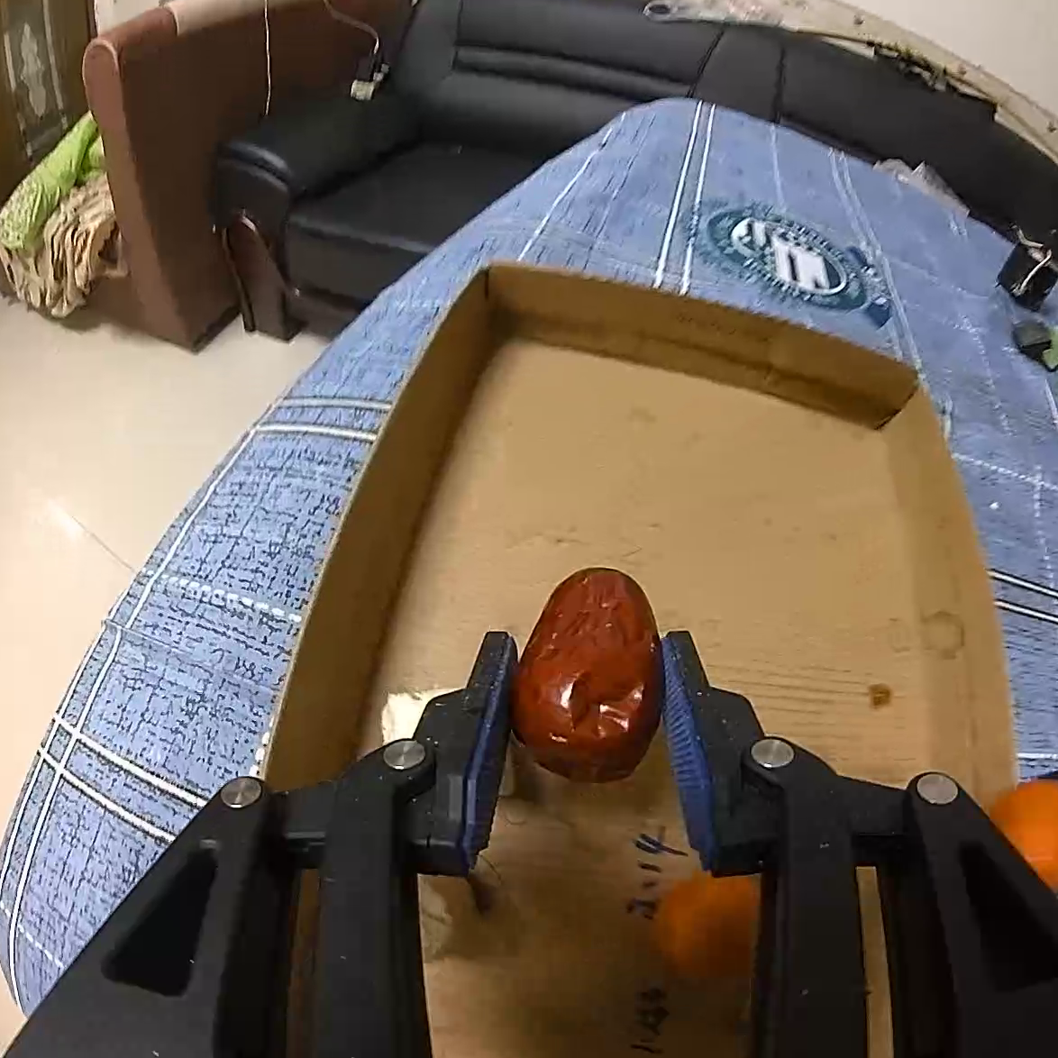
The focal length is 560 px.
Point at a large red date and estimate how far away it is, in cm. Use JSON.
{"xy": [588, 688], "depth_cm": 10.2}
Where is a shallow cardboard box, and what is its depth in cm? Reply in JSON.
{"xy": [682, 330], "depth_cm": 22.3}
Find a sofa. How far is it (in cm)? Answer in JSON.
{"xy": [592, 95], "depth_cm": 104.0}
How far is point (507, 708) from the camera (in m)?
0.105
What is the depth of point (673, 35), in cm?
90.6
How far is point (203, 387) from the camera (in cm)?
114.6
